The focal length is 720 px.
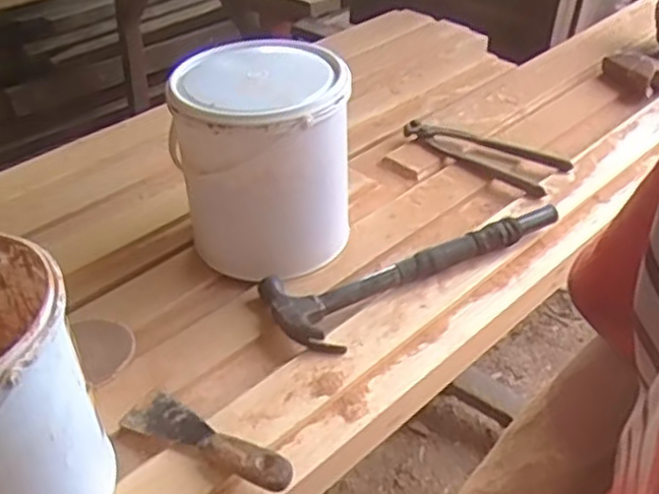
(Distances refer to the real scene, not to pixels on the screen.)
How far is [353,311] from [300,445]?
16.0 centimetres

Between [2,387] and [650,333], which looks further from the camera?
[2,387]

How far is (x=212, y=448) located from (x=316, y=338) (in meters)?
0.15

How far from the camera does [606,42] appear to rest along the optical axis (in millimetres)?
1279

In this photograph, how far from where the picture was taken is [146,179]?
91.5cm

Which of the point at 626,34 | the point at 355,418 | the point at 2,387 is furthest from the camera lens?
the point at 626,34

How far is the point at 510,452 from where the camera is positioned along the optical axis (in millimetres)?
413

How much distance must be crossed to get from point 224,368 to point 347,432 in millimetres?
132

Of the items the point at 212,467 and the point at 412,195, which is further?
the point at 412,195

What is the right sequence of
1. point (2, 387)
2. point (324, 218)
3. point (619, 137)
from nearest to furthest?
point (2, 387), point (324, 218), point (619, 137)

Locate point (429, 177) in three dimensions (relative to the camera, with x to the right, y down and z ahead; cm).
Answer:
(12.8, -8.9, 92.9)

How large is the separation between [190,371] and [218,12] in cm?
210.8

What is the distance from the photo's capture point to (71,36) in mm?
2079

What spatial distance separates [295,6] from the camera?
1519 millimetres

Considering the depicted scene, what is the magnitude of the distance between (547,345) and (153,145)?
1232mm

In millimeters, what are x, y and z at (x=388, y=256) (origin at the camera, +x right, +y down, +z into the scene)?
(65, 11, 797)

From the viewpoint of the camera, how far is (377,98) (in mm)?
1084

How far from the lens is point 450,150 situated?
97.1cm

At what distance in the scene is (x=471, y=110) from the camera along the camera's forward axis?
1.07 meters

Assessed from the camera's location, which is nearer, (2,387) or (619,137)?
(2,387)

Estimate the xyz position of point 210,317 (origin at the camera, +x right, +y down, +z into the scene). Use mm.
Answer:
(-120, 71, 720)

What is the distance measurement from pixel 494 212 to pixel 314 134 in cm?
30.8

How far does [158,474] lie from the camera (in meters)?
0.57
